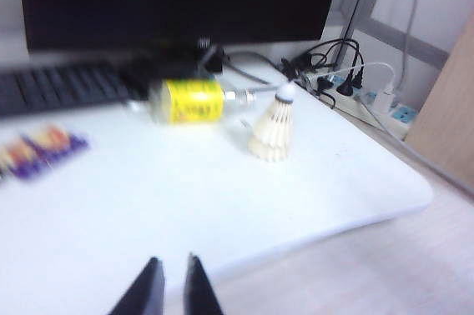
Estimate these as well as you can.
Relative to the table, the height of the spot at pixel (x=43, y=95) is 0.022 meters.
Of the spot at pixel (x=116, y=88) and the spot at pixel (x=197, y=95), the spot at pixel (x=197, y=95) is higher.
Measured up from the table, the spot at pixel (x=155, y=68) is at 0.030 meters.
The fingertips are 0.242 meters off the table.
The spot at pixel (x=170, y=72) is 0.030 meters above the table.
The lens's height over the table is 0.325 meters.
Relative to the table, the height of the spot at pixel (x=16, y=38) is 0.060 meters.
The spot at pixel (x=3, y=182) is 0.000 meters above the table.
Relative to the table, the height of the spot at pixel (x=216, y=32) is 0.104 meters.
